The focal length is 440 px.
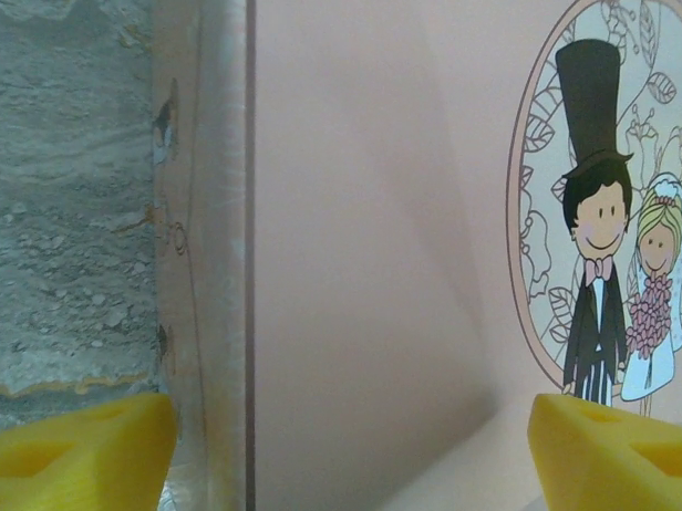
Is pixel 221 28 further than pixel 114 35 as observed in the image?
No

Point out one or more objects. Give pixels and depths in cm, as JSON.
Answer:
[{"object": "table", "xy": [63, 210], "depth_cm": 12.3}, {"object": "tin", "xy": [362, 266], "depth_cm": 7.5}]

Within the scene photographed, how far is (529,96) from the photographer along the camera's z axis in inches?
3.68

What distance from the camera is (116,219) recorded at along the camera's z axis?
130 millimetres

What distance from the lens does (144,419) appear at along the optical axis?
0.082m

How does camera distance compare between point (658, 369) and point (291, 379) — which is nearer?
point (291, 379)

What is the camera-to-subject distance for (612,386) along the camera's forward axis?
124mm

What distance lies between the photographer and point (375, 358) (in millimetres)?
78

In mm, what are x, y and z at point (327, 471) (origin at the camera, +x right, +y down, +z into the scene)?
(-2, 37, 74)

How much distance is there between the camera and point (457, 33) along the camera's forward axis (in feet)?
0.266

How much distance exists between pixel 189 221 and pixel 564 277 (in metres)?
0.088

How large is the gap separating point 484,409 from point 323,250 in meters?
0.054

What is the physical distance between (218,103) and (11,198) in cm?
8.8

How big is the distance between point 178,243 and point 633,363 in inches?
5.28

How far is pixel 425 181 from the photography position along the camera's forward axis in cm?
8.0

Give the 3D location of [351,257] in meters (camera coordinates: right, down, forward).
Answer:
(0.002, 0.000, 0.073)

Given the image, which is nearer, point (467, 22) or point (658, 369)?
point (467, 22)

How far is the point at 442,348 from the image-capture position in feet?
0.282
